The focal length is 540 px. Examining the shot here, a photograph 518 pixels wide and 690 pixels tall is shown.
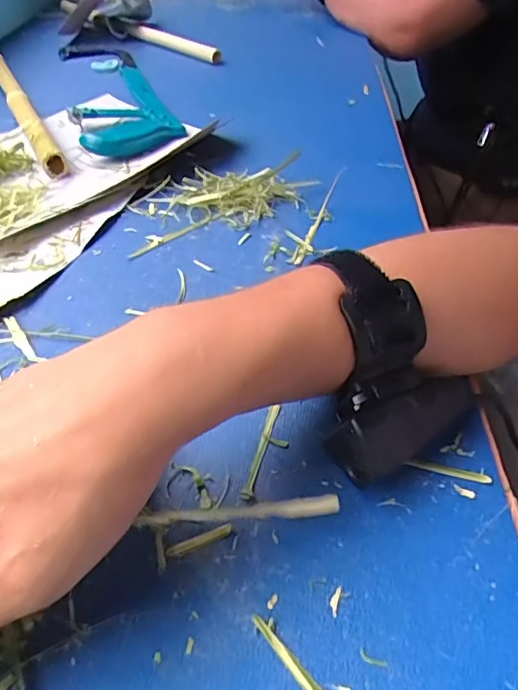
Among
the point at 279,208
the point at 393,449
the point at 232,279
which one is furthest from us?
the point at 279,208

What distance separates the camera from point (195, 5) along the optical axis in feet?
3.18

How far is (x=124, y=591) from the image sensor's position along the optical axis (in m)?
0.22

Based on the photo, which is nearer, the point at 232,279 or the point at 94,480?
the point at 94,480

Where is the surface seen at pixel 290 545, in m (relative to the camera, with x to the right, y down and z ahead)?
(0.014, 0.090, 0.240)

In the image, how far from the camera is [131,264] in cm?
40.2

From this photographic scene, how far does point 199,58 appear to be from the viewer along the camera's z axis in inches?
29.38

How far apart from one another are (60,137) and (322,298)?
47.8cm

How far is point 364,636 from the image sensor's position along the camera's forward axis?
0.691ft

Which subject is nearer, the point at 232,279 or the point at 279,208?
the point at 232,279

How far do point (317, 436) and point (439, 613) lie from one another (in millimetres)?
97

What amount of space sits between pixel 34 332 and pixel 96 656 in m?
0.21

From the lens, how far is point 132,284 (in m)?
0.39

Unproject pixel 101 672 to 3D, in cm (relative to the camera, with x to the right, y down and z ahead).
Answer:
(-6.0, 12.5, 20.2)

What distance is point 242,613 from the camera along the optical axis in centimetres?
21.8

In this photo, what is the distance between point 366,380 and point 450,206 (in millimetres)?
901

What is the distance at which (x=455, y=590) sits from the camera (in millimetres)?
223

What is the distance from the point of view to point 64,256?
0.41 m

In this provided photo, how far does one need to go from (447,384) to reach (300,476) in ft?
0.30

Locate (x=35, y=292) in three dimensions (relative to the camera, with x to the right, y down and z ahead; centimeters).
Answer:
(-15.8, -3.7, 37.6)

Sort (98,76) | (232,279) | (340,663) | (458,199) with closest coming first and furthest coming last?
1. (340,663)
2. (232,279)
3. (98,76)
4. (458,199)

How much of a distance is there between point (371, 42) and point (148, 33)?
332 mm

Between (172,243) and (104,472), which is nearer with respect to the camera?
(104,472)
